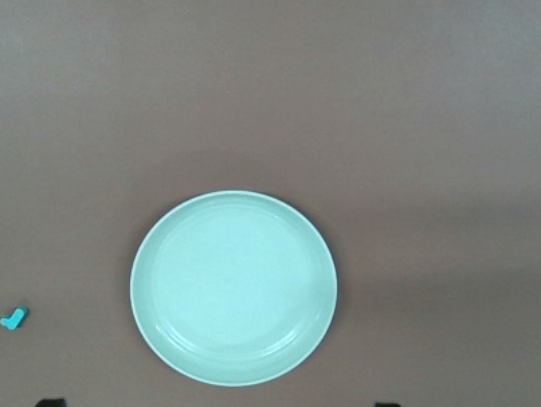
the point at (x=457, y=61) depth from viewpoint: 49 cm
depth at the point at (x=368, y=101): 49 cm
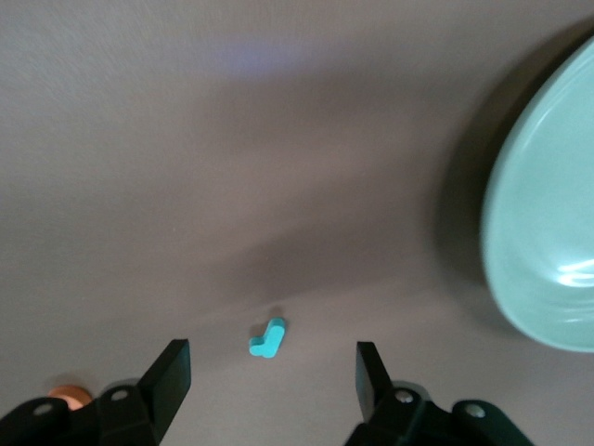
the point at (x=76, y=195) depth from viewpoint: 17 cm
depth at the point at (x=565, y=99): 17 cm
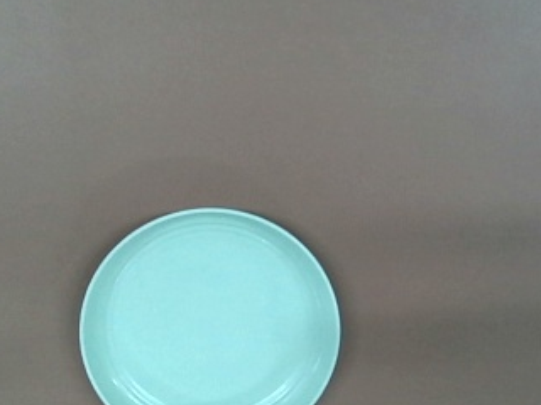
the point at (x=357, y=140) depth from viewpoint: 50 cm
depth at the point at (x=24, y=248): 50 cm
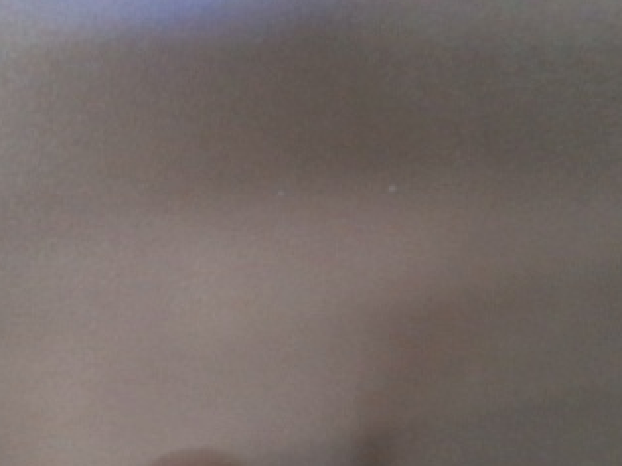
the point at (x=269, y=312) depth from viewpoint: 14 cm
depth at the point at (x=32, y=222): 13 cm
